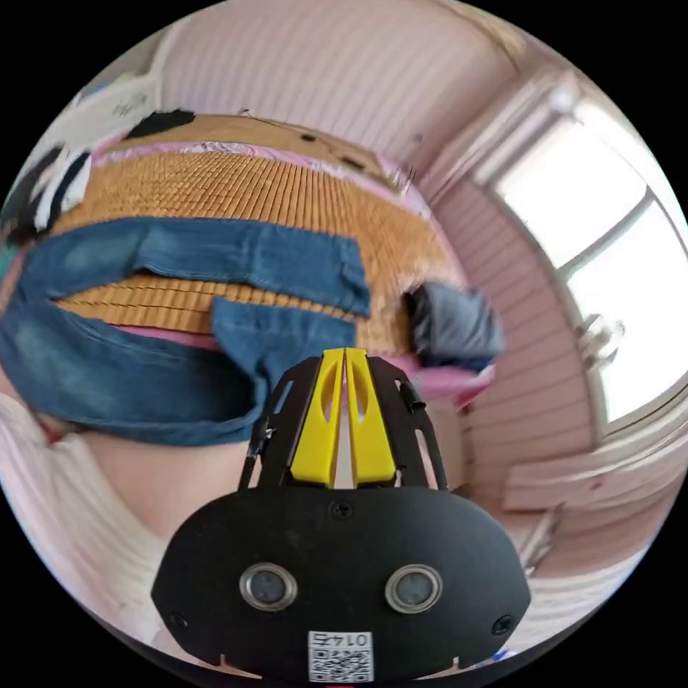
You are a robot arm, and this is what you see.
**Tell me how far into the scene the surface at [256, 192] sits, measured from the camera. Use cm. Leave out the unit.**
49.5

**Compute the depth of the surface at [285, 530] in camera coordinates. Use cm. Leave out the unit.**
3.7

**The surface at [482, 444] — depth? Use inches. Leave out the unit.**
43.4

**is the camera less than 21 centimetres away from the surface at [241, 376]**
no

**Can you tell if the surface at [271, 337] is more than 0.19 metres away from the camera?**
yes

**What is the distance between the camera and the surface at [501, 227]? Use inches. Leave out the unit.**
42.2

